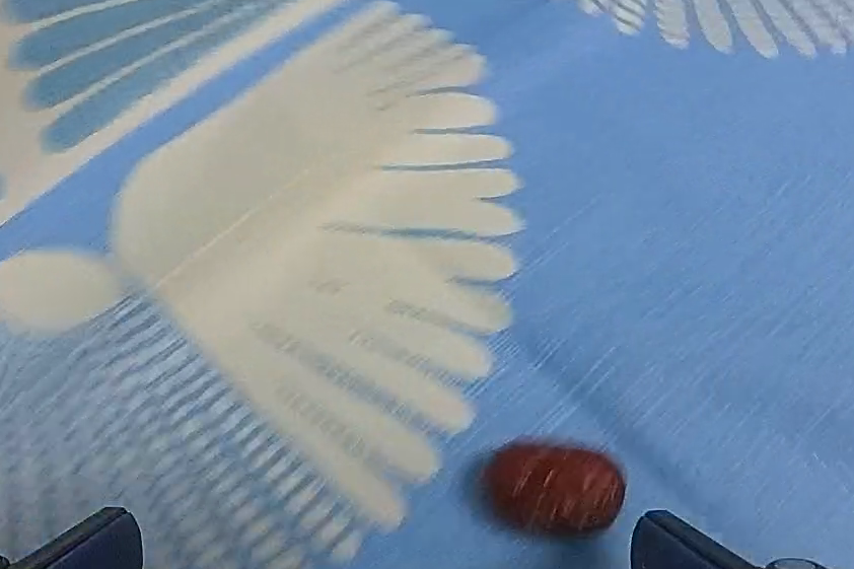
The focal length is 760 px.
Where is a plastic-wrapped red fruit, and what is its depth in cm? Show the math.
Location: (546, 487)
Edge pixels: (482, 477), (624, 497)
Apparent span = √((624 − 482)² + (497 − 477)²) = 143 px
Physical span ≈ 3.4 cm
Depth = focal length × physical span ÷ apparent span = 760 × 3.4 ÷ 143 = 18.1 cm
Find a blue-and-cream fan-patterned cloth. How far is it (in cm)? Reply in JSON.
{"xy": [224, 97], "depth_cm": 25.3}
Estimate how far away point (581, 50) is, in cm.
24.5
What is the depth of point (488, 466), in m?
0.178
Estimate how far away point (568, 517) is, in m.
0.169
